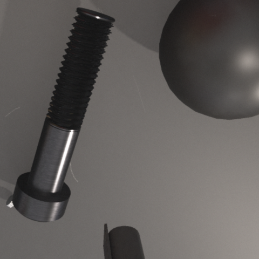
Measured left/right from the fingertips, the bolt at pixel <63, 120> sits 9 millimeters right.
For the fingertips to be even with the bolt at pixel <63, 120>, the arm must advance 85 millimeters.
